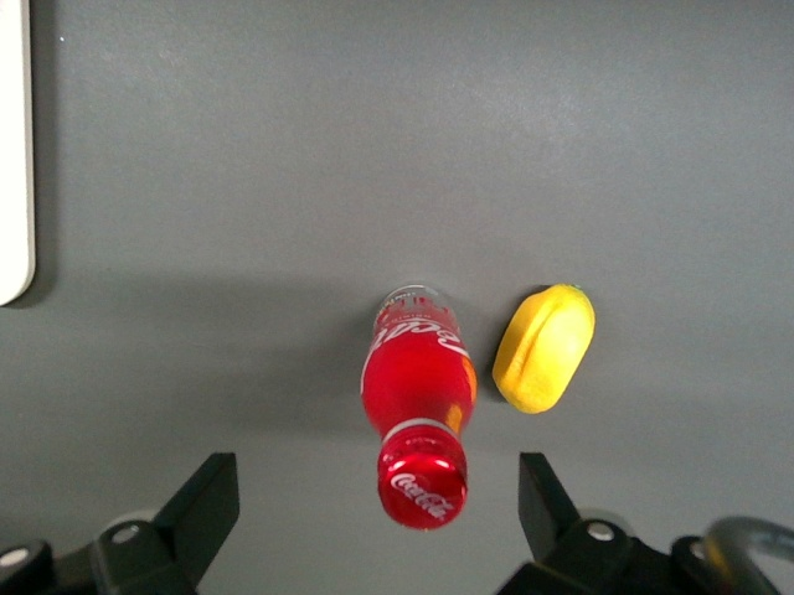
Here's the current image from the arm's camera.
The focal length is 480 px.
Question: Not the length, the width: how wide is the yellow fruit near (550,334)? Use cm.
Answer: Around 4.7 cm.

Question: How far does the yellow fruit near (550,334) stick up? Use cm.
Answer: Around 4.6 cm.

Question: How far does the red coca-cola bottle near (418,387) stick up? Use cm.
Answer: Around 18.2 cm.

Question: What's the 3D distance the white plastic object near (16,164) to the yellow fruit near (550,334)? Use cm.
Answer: Around 33.5 cm.

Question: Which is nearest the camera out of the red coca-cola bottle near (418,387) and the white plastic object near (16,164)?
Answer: The red coca-cola bottle.

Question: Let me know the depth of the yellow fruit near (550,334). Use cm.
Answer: Around 27.0 cm.

